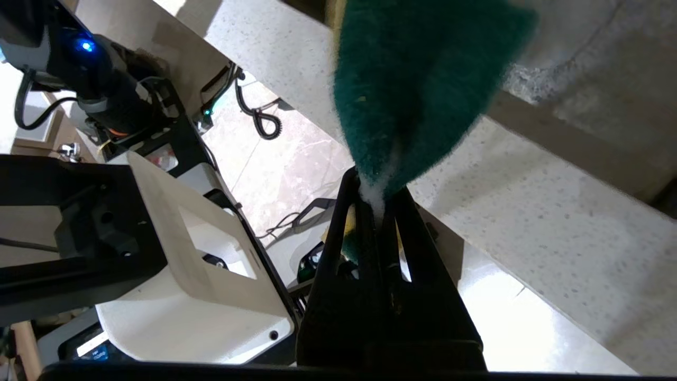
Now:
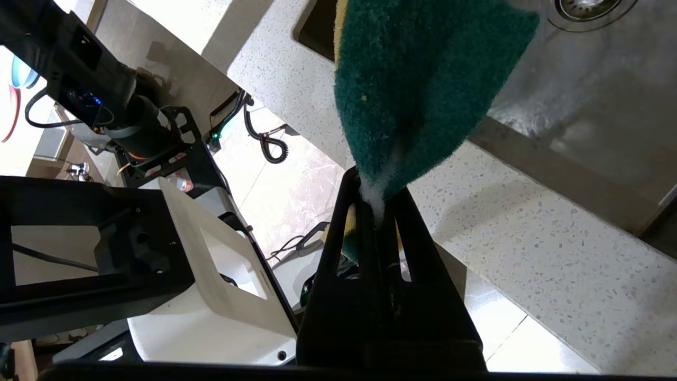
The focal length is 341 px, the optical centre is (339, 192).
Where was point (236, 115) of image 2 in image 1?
[227, 90]
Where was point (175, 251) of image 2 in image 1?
[146, 231]
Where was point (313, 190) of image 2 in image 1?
[309, 166]
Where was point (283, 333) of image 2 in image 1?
[274, 314]
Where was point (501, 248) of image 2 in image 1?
[502, 221]
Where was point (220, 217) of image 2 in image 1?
[205, 195]
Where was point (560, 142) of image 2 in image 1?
[565, 109]
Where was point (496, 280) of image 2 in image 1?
[497, 254]
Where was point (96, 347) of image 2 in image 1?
[81, 330]
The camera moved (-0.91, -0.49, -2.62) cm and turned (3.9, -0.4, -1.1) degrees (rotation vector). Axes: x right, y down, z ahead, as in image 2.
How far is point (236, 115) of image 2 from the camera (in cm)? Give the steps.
In image 1: (227, 90)
Lens distortion: small
Without the rotation = (227, 90) rotated by (-3.9, 0.4, 1.1) degrees = (233, 113)
Parallax in x = 233 - 236 = -3 px, too small to triangulate
Estimated depth: about 192.2 cm
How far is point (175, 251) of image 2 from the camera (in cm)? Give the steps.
In image 1: (146, 231)
Lens distortion: small
Without the rotation = (146, 231) rotated by (-3.9, 0.4, 1.1) degrees = (146, 251)
Parallax in x = 146 - 175 = -29 px
Pixels from centre = 146 - 339 = -193 px
Depth = (focal length * move right - pixels from centre * move ahead) / parallax = (341 * (-0.91) - (-193) * (-2.62)) / (-29) = (-310.31 - 505.66) / (-29) = -815.97 / (-29) = 28.1 cm
